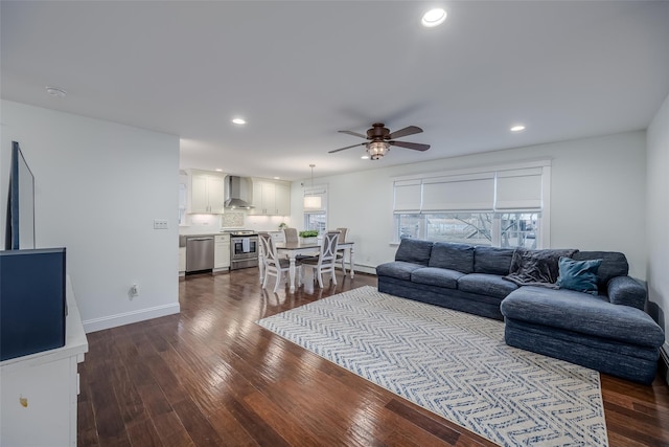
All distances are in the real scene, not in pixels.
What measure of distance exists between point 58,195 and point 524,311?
4.88m

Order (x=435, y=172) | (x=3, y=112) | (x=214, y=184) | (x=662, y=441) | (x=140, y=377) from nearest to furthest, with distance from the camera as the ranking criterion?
1. (x=662, y=441)
2. (x=140, y=377)
3. (x=3, y=112)
4. (x=435, y=172)
5. (x=214, y=184)

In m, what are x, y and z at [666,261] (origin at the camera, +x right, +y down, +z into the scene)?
(2.88, 0.33, 2.35)

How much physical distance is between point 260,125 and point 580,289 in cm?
412

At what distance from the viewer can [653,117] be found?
9.44ft

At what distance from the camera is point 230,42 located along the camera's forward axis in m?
1.73

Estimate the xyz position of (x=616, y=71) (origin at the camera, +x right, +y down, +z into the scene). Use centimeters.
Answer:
(214, -115, 205)

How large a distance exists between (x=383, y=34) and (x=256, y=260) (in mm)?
6276

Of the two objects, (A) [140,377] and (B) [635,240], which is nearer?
(A) [140,377]

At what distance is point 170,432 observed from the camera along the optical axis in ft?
5.28

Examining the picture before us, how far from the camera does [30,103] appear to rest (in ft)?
8.73

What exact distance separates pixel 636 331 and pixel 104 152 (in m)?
5.40

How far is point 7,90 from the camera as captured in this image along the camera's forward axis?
239cm

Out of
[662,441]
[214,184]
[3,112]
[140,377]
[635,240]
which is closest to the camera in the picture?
[662,441]

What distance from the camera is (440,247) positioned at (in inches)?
180

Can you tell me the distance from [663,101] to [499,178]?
1983 mm

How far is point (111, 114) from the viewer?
293 cm

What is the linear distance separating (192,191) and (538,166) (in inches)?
264

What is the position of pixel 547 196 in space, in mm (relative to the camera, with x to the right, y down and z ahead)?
(3136, -401, 3980)

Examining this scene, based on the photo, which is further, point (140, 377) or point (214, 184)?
point (214, 184)

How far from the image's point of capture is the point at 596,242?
143 inches

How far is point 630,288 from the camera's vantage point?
2.50 meters

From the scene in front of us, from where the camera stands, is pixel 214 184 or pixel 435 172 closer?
pixel 435 172
